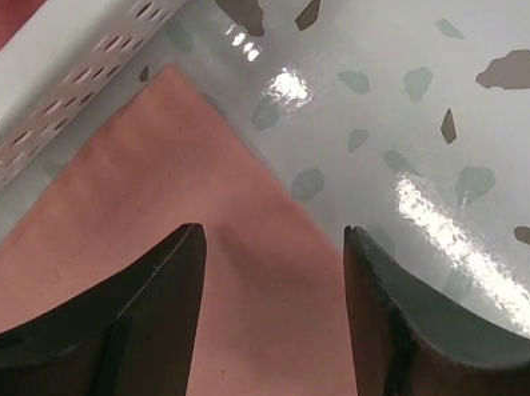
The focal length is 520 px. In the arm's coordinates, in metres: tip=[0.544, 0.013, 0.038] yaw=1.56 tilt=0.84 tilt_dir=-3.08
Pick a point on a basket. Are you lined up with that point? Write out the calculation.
Basket: at (132, 2)
Where the gripper would land if lowered vertically: (280, 227)
Error right in the image ≈ -0.017 m
Error up in the image ≈ 0.050 m
Image right, in the arm's axes = (cos(yaw), sin(yaw)) = (cos(1.56), sin(1.56)) = (0.011, 1.000)
Image up, in the arm's axes = (-sin(yaw), cos(yaw)) = (-1.000, 0.011)
Move = error right · image right + error up · image up = -0.017 · (0.011, 1.000) + 0.050 · (-1.000, 0.011) = (-0.050, -0.016) m
Target = tip + move = (0.544, 0.013) + (-0.050, -0.016) = (0.494, -0.003) m
Distance to move = √((-0.050)² + (-0.016)²) = 0.052 m
Lined up (within 0.02 m)? 0.052 ≥ 0.02, so no
